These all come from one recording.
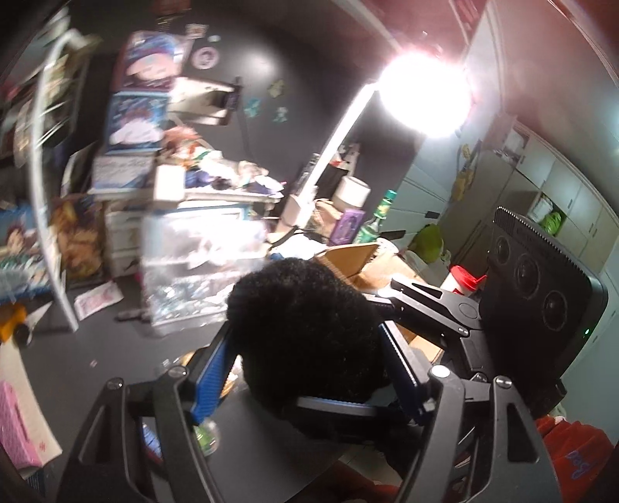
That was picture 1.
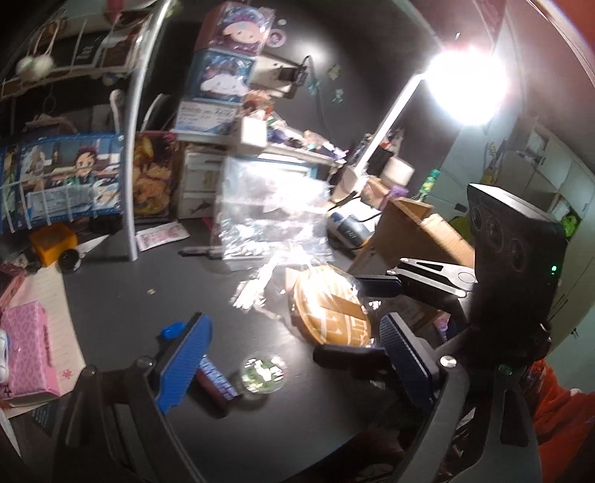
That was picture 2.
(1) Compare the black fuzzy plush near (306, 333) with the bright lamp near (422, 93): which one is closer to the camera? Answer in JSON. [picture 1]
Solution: {"value": "black fuzzy plush"}
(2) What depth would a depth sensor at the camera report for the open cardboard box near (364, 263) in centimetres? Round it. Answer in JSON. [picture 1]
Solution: {"value_cm": 40}
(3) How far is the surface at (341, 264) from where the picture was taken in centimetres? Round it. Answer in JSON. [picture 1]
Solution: {"value_cm": 35}
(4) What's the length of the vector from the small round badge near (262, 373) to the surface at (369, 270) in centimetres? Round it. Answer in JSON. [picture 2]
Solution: {"value_cm": 22}
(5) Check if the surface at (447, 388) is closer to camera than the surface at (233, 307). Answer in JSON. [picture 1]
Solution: {"value": true}
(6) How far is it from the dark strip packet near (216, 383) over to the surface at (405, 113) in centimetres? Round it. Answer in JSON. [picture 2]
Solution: {"value_cm": 88}
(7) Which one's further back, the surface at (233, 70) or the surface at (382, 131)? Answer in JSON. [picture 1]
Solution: {"value": "surface at (382, 131)"}
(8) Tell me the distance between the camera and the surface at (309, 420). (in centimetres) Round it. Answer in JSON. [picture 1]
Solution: {"value_cm": 8}
